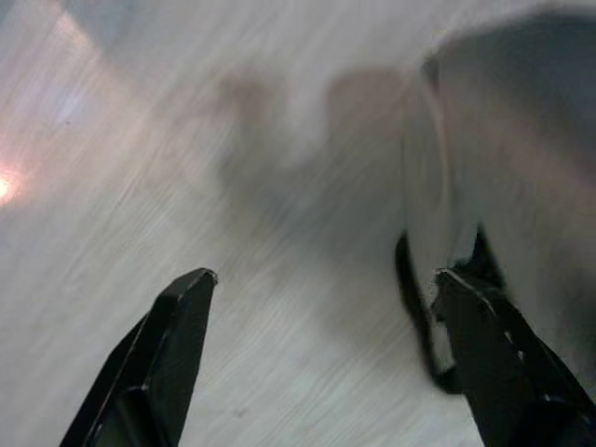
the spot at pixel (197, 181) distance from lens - 41.3 cm
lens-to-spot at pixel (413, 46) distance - 37.9 cm
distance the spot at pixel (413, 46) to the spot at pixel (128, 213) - 35.4 cm
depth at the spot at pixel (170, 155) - 41.3 cm
